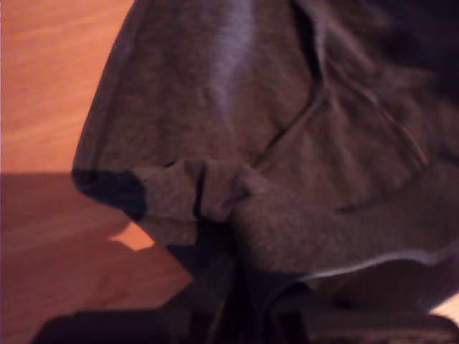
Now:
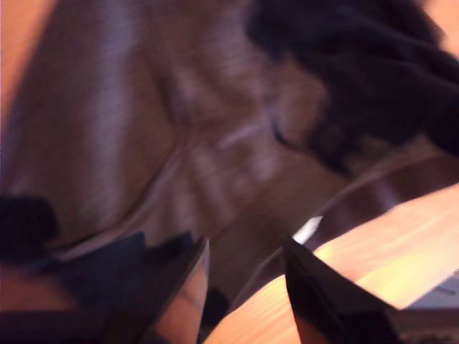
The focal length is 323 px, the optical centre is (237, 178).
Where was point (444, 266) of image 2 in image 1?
out of view
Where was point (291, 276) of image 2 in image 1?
on the gripper
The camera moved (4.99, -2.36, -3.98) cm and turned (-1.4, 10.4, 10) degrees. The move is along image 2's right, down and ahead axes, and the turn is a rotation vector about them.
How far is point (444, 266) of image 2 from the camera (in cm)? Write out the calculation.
Match in image 1: out of view, so can't triangulate
Depth by eye ≈ 27.6 cm
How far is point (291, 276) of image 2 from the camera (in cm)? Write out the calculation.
Match in image 1: it moves with the camera, so can't triangulate
Depth by eye ≈ 11.5 cm
